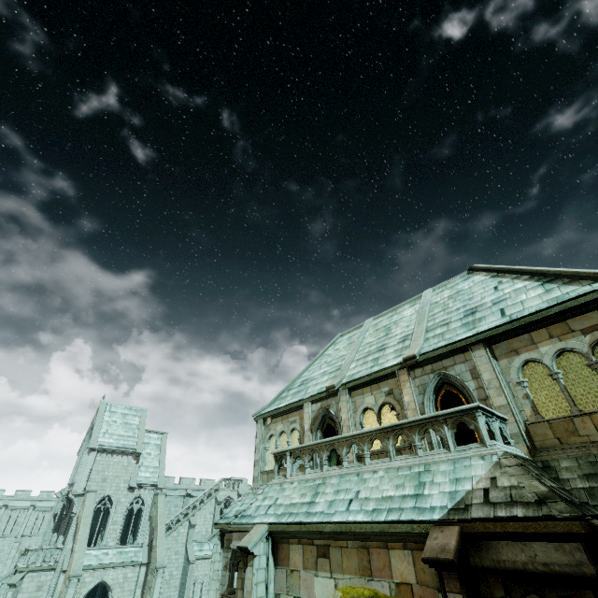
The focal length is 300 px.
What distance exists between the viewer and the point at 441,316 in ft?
47.8

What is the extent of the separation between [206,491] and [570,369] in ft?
133

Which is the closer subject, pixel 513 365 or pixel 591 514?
pixel 591 514

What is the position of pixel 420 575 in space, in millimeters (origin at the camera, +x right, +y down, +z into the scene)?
(2855, 6515, 7055)

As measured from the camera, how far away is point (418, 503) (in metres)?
7.64

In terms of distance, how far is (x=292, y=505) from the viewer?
10.7 metres

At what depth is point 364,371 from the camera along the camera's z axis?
1465 centimetres

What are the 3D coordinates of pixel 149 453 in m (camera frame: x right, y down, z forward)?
(-18.26, 18.94, 36.62)

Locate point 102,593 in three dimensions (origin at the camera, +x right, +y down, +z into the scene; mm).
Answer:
(-21256, 31858, 32312)

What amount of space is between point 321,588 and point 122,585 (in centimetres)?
3263

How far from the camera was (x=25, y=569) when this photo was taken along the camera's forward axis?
25.7 metres

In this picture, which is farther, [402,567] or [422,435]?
[422,435]

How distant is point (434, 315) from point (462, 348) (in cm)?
390

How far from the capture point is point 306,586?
9023 millimetres

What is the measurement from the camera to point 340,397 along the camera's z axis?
587 inches

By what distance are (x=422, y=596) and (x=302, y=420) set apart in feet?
32.7

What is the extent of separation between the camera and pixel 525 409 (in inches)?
370

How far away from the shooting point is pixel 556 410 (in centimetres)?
1830

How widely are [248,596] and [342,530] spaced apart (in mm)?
4210

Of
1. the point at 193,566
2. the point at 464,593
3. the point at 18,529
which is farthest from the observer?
the point at 18,529

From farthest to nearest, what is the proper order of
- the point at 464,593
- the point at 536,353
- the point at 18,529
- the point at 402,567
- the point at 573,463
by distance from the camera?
the point at 18,529
the point at 536,353
the point at 573,463
the point at 402,567
the point at 464,593

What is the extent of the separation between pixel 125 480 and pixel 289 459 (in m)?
30.4

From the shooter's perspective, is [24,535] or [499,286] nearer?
[499,286]
